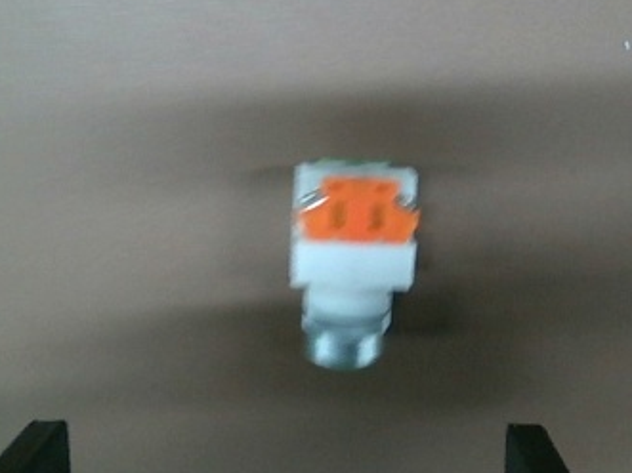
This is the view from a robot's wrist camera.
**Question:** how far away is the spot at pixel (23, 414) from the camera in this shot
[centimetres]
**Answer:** 27.4 cm

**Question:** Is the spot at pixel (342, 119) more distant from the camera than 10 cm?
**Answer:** yes

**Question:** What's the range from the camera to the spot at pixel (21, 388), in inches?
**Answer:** 10.6 in

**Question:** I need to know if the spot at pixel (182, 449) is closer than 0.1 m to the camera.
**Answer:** no

